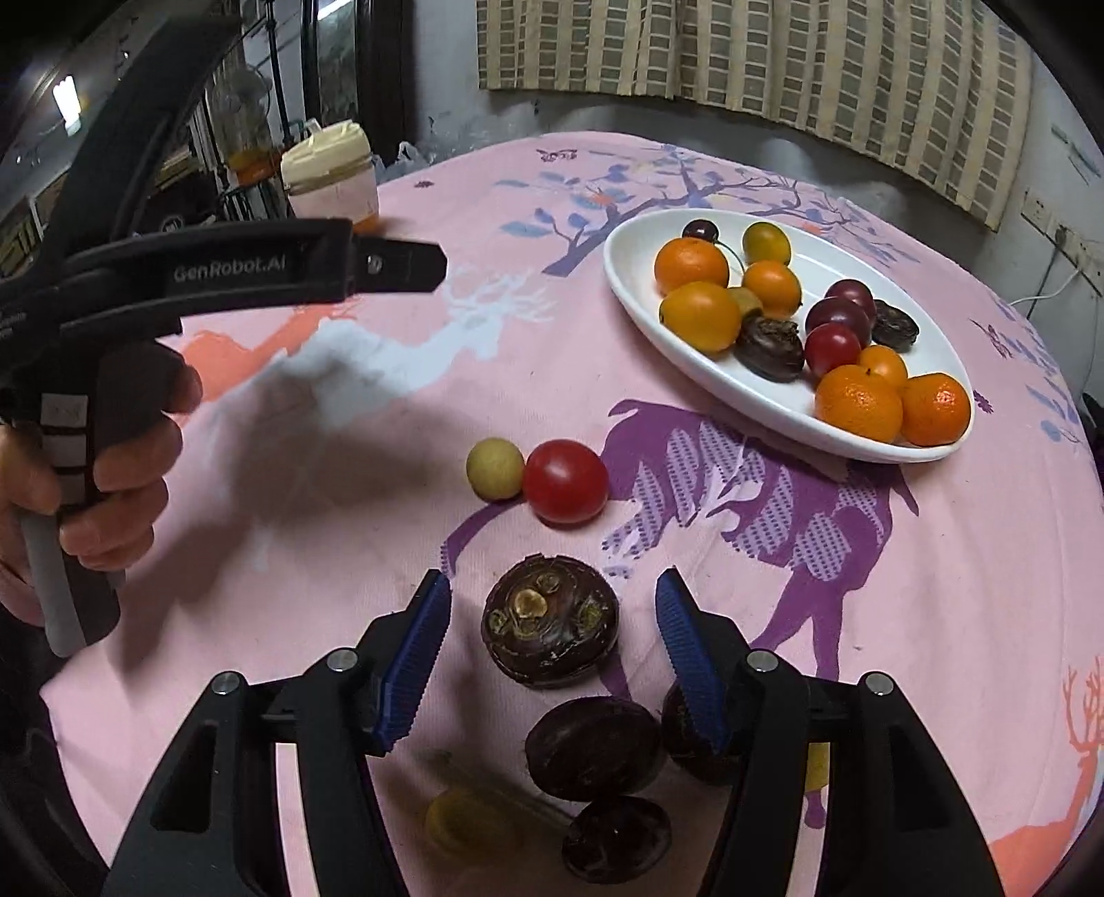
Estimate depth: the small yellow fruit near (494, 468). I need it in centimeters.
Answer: Roughly 15.3 centimeters
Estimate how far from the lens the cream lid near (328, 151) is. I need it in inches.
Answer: Roughly 8.9 inches
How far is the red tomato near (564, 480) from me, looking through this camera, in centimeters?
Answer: Roughly 14.4 centimeters
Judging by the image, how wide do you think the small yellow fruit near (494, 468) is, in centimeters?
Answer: Roughly 2.2 centimeters
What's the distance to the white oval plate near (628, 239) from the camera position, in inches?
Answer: Roughly 9.6 inches
